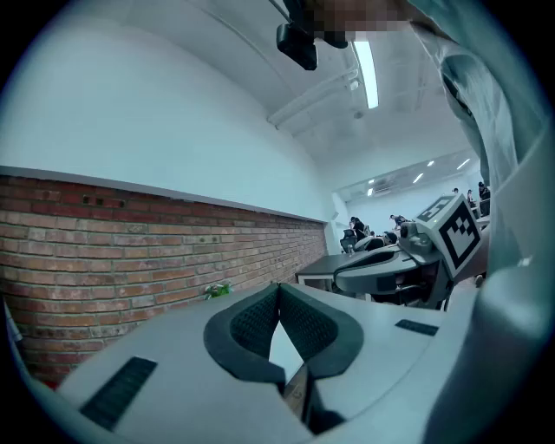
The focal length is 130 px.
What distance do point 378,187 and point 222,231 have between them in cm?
676.9

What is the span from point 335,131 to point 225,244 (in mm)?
3078

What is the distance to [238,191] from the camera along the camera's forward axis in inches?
35.25

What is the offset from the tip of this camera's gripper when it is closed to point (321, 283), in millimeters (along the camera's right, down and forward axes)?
(761, 1045, 2006)

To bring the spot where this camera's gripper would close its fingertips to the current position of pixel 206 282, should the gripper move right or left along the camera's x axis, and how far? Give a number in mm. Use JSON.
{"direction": "left", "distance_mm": 438}

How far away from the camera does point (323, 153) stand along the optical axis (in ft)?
9.744

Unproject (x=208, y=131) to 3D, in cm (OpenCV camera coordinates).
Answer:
(-49.1, -63.9, 75.8)

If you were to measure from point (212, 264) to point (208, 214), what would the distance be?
0.332 meters

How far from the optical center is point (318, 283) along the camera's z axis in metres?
2.028

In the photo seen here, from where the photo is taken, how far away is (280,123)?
1765mm

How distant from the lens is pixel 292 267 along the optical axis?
4.870 feet

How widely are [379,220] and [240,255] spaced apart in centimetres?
641.5

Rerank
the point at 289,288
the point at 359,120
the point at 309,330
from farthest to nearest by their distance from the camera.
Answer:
the point at 359,120 > the point at 289,288 > the point at 309,330

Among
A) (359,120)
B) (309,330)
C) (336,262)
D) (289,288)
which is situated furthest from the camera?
(359,120)

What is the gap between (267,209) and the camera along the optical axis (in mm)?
1143

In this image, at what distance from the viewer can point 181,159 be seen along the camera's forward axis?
0.583m

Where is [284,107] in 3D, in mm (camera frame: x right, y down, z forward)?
(105, -1650, 1551)

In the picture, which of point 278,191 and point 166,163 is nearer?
point 166,163

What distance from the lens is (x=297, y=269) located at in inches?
61.38

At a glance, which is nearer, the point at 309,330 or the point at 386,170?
the point at 309,330

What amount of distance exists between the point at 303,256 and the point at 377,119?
3204 millimetres

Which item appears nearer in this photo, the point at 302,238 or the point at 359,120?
the point at 302,238

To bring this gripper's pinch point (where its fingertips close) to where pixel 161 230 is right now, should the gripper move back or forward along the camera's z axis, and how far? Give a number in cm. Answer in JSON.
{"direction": "forward", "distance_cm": 45.2}

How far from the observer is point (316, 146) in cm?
277.8

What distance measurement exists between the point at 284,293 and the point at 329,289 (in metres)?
2.758

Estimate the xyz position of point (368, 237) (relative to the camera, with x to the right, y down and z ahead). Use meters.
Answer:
(1.776, 0.314, 2.234)

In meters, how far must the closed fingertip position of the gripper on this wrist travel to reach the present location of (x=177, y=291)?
0.766
